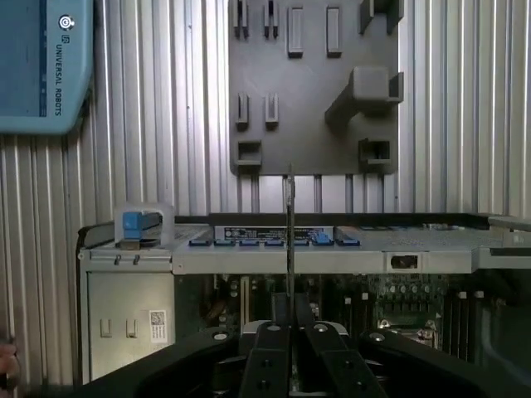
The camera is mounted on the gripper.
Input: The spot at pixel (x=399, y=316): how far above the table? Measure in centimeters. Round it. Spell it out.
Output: Two centimetres
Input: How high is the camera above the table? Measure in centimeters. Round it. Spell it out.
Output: Forty-one centimetres
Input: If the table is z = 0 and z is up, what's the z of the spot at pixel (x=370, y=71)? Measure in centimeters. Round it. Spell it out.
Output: Fourteen centimetres
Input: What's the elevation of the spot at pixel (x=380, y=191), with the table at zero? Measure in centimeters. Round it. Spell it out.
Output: Zero centimetres
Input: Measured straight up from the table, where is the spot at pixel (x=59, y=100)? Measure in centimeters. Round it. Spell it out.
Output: Four centimetres
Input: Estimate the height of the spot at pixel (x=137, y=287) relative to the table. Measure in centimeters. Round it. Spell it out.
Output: Seventeen centimetres
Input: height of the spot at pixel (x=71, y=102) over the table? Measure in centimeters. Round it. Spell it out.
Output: Four centimetres
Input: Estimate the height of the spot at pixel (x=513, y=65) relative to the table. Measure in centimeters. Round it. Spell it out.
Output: Zero centimetres
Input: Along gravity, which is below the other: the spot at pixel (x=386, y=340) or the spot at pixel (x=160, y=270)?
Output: The spot at pixel (x=160, y=270)
